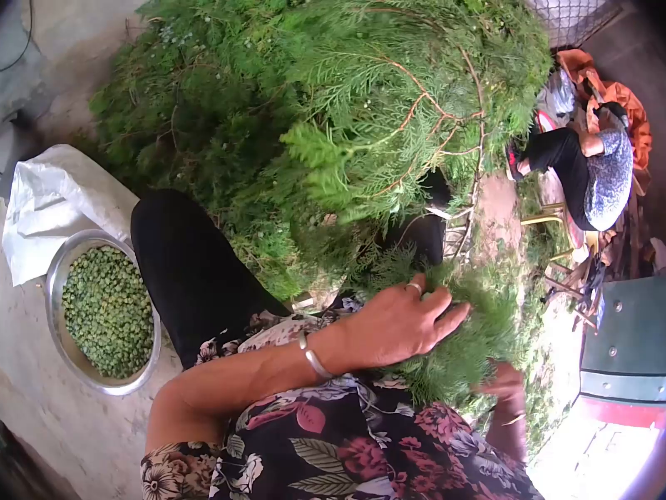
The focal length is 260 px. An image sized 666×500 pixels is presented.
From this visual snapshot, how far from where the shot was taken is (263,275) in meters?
0.707

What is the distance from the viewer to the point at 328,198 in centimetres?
28.5

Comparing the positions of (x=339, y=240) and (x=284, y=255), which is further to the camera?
(x=284, y=255)

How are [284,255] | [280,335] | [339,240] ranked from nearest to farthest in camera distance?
[280,335] → [339,240] → [284,255]

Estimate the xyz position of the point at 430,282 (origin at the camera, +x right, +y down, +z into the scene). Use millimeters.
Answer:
(120, 40, 296)

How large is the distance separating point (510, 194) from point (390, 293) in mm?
1204

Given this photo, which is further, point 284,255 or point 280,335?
point 284,255

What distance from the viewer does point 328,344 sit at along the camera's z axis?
0.242m

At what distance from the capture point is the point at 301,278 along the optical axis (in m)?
0.747

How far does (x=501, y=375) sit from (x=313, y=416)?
0.787 ft

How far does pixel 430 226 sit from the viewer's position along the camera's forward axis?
379 millimetres

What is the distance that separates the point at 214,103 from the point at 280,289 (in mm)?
584

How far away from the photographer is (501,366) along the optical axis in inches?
9.89

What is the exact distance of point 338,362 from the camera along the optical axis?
9.21 inches

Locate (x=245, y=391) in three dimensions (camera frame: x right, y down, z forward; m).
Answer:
(-0.084, 0.140, 0.215)

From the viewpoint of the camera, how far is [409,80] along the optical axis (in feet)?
0.511

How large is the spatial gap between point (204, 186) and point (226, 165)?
119 millimetres

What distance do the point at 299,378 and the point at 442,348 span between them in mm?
159

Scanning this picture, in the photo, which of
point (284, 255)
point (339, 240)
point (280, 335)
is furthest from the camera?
point (284, 255)

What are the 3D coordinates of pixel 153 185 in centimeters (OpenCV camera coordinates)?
(-55.8, -19.6, 63.6)

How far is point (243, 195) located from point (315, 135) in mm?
522

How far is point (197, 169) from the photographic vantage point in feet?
2.139
